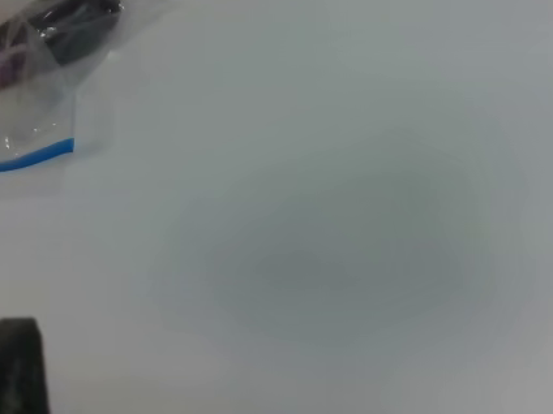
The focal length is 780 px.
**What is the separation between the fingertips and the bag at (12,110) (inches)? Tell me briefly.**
Around 17.6 in, I'd say.

